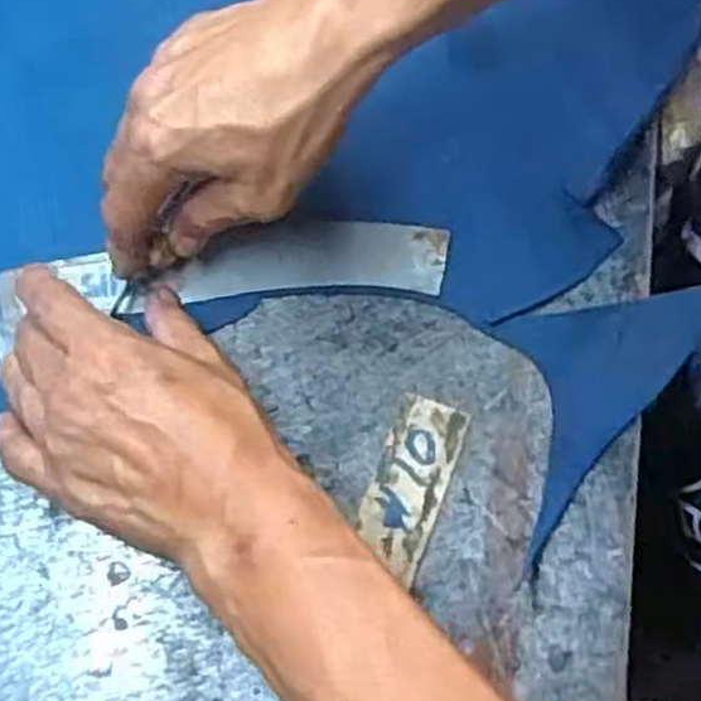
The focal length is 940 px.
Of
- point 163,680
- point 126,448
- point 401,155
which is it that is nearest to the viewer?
point 126,448

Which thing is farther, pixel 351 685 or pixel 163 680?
pixel 163 680

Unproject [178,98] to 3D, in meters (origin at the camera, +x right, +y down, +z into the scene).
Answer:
(-0.064, -0.094, 0.343)

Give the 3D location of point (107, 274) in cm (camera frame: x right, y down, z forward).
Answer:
(-11.4, -3.6, 43.3)

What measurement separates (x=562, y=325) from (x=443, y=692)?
20.6 centimetres

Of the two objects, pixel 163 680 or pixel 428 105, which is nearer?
pixel 163 680

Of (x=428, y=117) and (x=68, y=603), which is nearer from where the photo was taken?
(x=68, y=603)

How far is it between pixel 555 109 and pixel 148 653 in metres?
0.308

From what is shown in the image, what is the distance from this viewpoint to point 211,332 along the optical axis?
434 mm

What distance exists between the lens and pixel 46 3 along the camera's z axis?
48.8 centimetres

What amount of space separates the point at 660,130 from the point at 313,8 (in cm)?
21.5

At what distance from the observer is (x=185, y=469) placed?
33.6 cm

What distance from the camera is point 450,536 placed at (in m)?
0.418

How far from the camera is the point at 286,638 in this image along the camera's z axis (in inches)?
11.69

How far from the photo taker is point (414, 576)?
1.349 feet

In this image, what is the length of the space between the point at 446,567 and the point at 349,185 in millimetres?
177

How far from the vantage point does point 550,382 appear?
43.3 cm

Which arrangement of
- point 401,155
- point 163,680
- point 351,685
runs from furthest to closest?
point 401,155, point 163,680, point 351,685

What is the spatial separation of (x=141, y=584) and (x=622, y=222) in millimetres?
273

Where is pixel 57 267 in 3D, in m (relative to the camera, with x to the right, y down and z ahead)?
(-0.140, -0.039, 0.438)

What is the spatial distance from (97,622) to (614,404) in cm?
24.3

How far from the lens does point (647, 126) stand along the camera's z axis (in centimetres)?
46.2

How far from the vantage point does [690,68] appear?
0.471 metres
